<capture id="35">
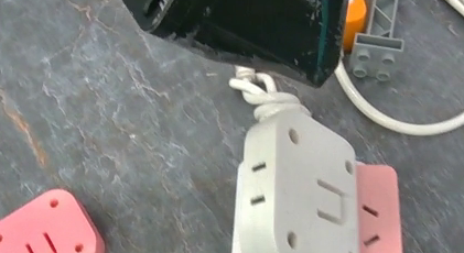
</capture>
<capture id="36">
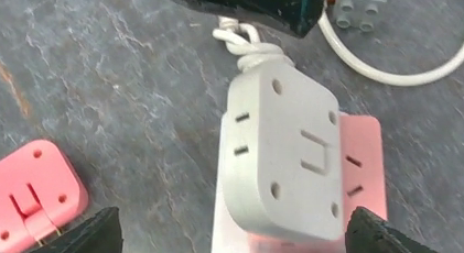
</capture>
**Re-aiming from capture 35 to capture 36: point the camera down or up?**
Down.

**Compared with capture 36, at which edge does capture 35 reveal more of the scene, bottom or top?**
Top.

